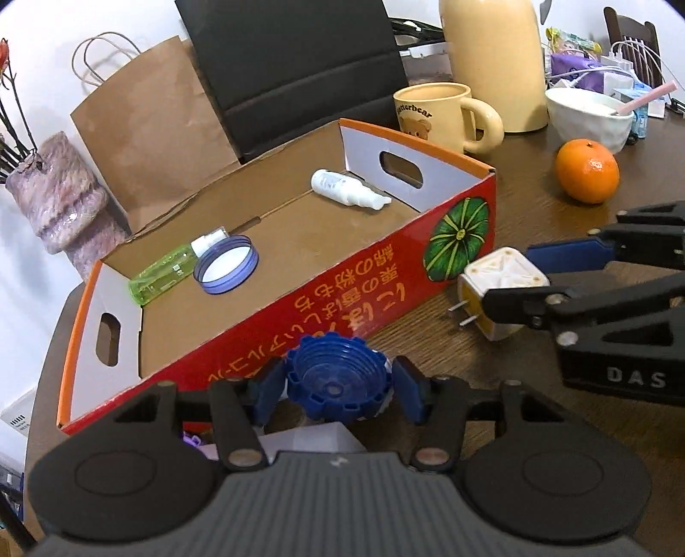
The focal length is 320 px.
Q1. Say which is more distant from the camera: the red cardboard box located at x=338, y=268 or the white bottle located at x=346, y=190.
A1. the white bottle

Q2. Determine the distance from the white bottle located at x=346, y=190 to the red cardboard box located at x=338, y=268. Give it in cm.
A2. ~16.9cm

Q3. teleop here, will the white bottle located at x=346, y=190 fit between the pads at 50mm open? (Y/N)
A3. Y

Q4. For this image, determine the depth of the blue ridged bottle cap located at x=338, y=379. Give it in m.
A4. ~0.147m

